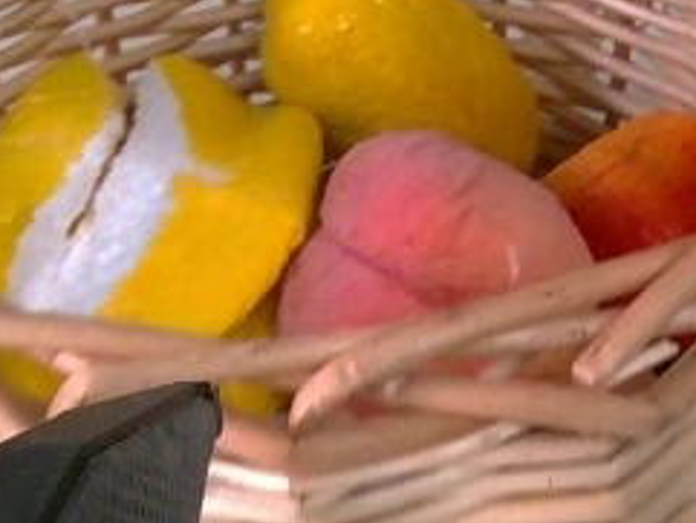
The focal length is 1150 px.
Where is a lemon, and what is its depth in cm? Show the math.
Location: (371, 41)
Endpoints: (263, 39), (518, 68)
Size in pixels = sqrt((518 - 263)**2 + (68 - 39)**2) = 257 px
Real size ~ 6.0 cm
Depth = focal length * real size / size in pixels = 1150 * 6.0 / 257 = 26.8 cm
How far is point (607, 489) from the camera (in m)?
0.135
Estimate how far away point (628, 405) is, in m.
0.125
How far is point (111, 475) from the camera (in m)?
0.080
